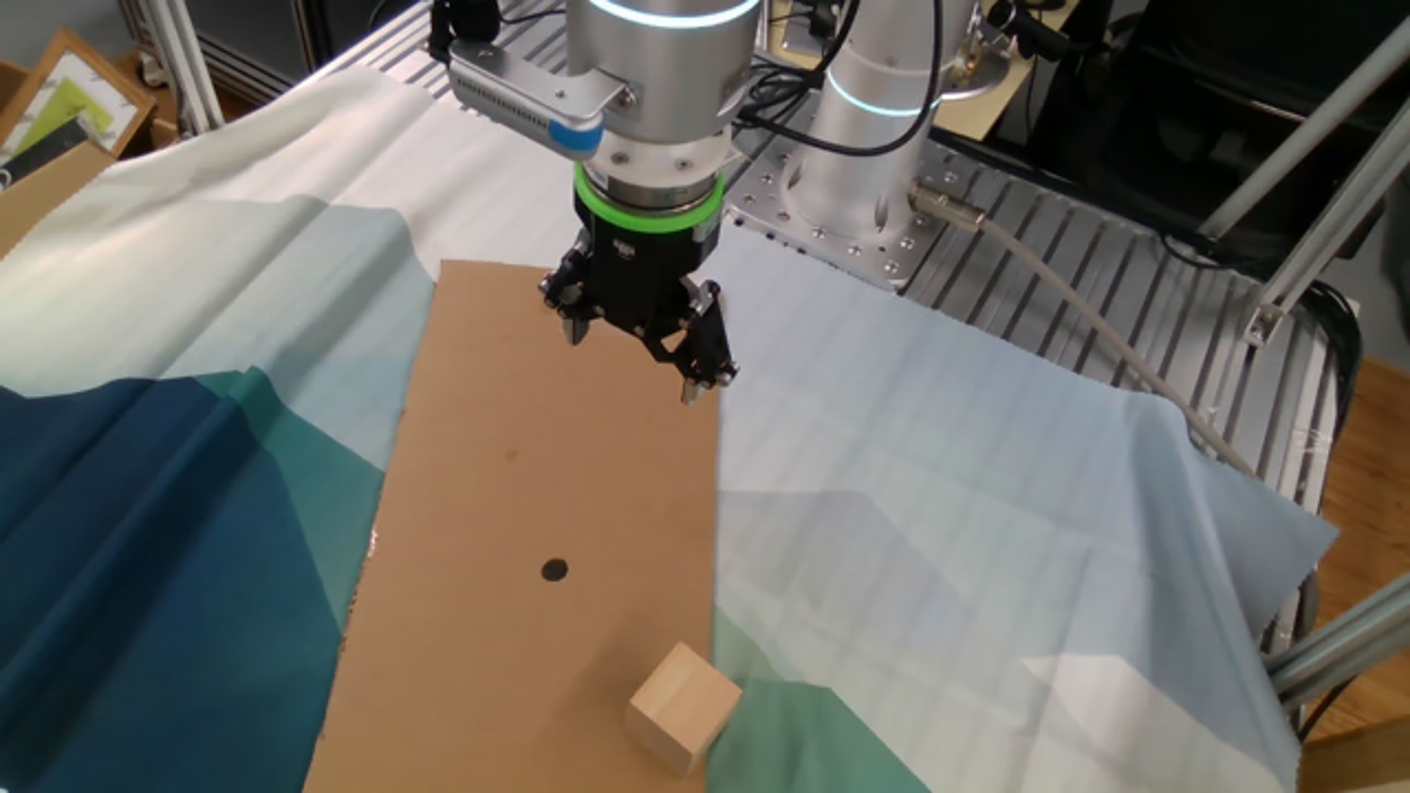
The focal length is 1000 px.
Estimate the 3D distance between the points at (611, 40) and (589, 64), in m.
0.022
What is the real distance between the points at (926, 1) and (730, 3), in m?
0.528
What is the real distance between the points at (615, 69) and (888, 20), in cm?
54.1
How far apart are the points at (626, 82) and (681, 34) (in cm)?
3.6
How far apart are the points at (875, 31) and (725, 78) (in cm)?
51.7
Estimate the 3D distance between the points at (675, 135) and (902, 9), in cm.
51.4
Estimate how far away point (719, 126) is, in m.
0.530
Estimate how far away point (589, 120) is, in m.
0.528
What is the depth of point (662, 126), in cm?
51.4
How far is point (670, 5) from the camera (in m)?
0.457
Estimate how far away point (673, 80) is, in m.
0.491
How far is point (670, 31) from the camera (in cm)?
47.7
